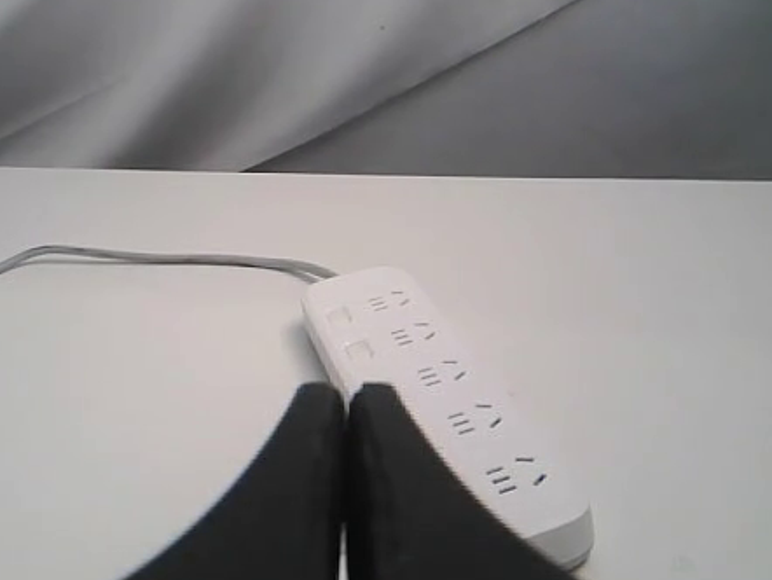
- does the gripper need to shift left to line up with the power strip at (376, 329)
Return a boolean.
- false
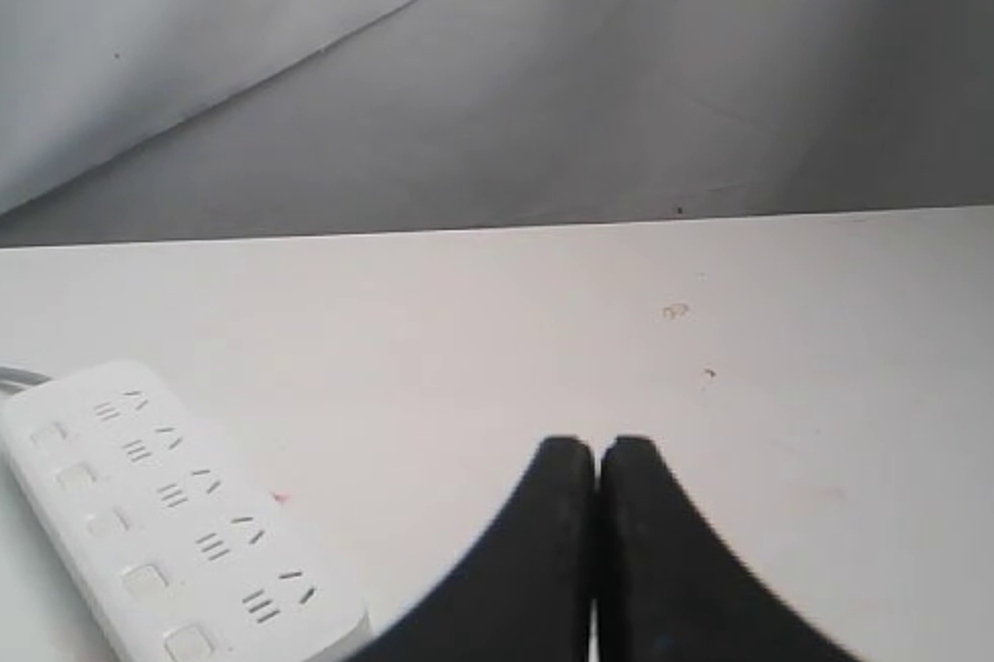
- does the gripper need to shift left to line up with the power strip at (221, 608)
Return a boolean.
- true
